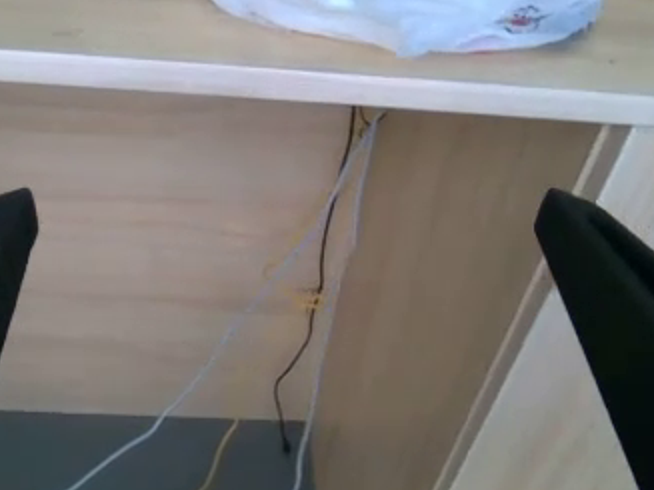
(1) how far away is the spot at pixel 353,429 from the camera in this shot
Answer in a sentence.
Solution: From the viewpoint of this photo, the spot at pixel 353,429 is 0.974 meters away.
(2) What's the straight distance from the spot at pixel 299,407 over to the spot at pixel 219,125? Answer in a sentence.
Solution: The vector from the spot at pixel 299,407 to the spot at pixel 219,125 has a length of 0.610 meters.
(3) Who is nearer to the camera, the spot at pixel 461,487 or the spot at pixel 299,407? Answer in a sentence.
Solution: From the camera's viewpoint, the closer of the spot at pixel 461,487 and the spot at pixel 299,407 is the spot at pixel 461,487.
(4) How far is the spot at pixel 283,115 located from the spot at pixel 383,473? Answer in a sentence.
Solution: The spot at pixel 383,473 lies at a distance from the spot at pixel 283,115 of about 0.480 meters.
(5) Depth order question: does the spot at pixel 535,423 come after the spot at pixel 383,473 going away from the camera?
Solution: no
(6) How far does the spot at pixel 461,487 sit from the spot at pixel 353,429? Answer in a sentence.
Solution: The distance of the spot at pixel 353,429 from the spot at pixel 461,487 is about 0.344 meters.
